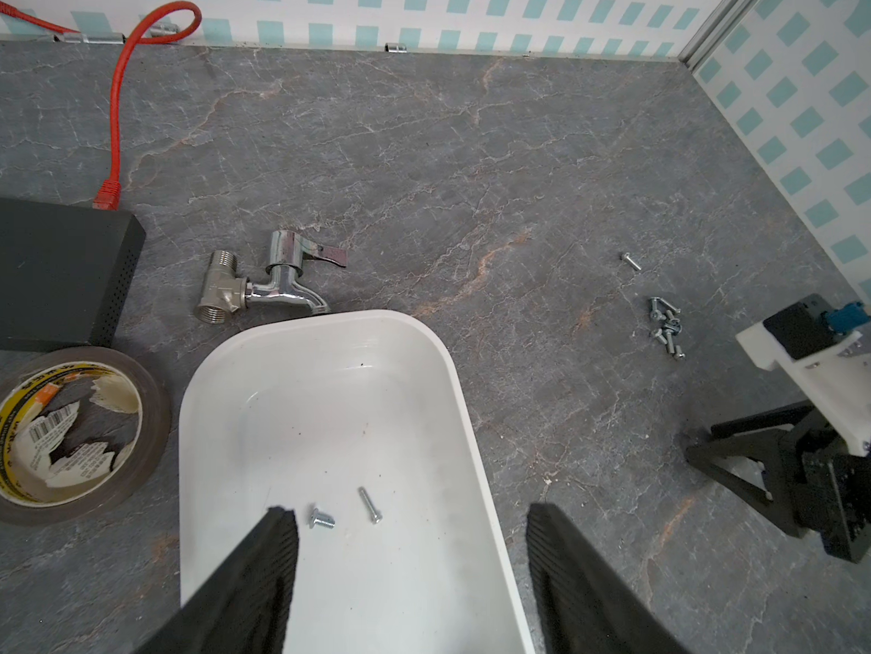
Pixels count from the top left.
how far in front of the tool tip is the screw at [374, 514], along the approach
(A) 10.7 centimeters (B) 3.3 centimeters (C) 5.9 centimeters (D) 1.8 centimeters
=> (A) 10.7 centimeters
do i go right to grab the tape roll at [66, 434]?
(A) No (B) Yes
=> (A) No
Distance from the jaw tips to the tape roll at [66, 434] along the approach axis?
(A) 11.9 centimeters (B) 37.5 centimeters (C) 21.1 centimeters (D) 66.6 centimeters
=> (A) 11.9 centimeters
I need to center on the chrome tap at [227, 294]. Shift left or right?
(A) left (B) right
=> (A) left
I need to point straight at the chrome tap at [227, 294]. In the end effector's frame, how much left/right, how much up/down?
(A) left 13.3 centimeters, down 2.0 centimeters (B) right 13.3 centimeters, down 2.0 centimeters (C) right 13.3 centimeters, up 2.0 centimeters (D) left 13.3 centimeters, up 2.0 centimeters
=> (A) left 13.3 centimeters, down 2.0 centimeters
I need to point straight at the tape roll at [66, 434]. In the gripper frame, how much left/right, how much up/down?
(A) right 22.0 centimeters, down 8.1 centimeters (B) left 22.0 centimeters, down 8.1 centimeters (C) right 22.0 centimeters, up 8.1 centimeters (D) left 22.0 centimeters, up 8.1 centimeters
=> (B) left 22.0 centimeters, down 8.1 centimeters
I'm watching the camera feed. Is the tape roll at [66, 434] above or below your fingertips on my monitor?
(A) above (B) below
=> (A) above
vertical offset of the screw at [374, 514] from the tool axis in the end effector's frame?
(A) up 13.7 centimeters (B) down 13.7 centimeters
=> (B) down 13.7 centimeters
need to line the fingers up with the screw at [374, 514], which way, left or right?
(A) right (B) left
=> (B) left
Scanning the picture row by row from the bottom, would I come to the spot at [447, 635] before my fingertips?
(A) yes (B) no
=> (A) yes
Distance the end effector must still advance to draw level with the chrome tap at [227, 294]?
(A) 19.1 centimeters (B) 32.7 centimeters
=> (A) 19.1 centimeters
